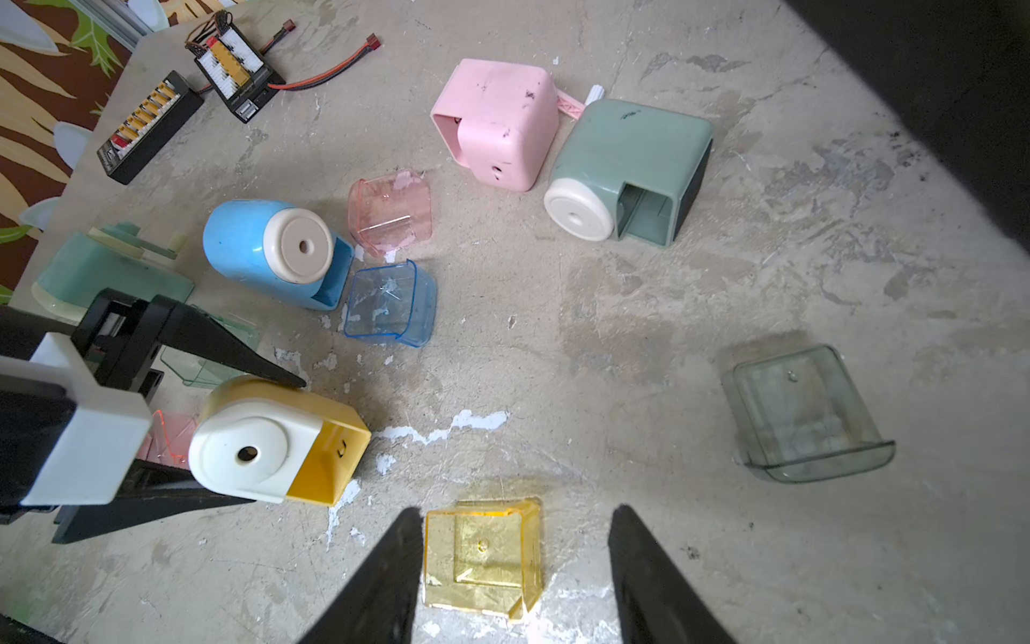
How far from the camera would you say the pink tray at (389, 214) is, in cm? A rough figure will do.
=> ~32 centimetres
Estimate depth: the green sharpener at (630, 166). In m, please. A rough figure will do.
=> ~0.20 metres
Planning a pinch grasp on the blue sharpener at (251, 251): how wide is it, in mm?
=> ~64 millimetres
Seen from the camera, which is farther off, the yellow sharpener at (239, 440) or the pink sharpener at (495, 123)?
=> the pink sharpener
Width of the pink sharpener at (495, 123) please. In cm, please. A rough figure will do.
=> ~9 centimetres
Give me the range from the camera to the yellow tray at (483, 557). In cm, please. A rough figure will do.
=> ~22 centimetres
